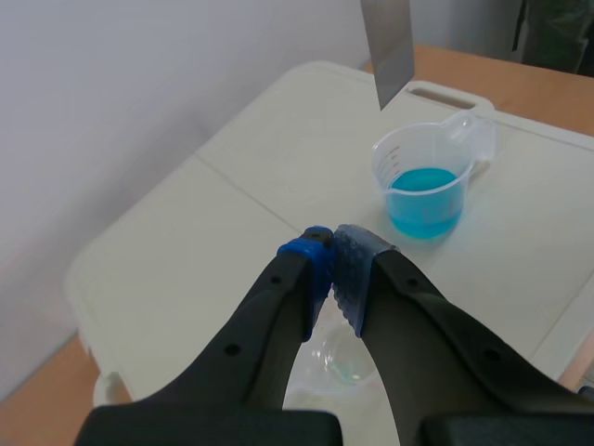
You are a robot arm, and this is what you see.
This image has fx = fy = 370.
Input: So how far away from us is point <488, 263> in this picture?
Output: 33.8 centimeters
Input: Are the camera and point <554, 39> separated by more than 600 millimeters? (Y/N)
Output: Y
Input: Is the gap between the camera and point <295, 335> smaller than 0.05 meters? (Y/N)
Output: N
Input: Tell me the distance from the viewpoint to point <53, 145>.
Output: 57.5 centimeters
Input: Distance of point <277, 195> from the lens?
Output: 47.8 centimeters
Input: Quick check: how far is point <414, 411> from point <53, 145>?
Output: 67.7 centimeters
